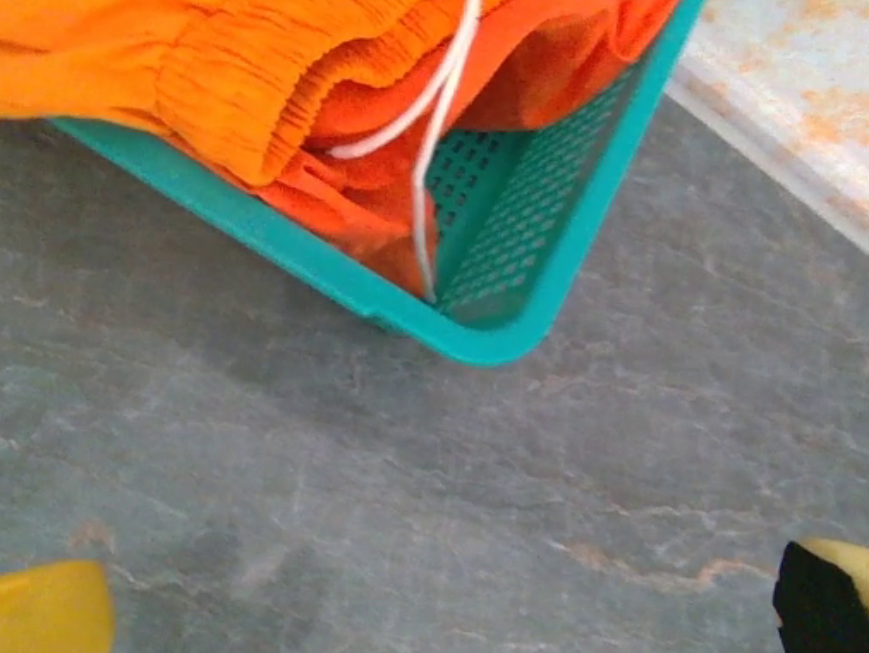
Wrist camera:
- the basket at 550,229 L-R distance from jaws (metres): right 0.047
- wrist-cam TCP alignment to the white drawstring at 449,85 (metres): right 0.002 / up 0.043
- the white drawstring at 449,85 depth along approach from the jaw tips (metres): 0.197
- the basket at 550,229 forward distance from tips along the approach axis (metres): 0.215
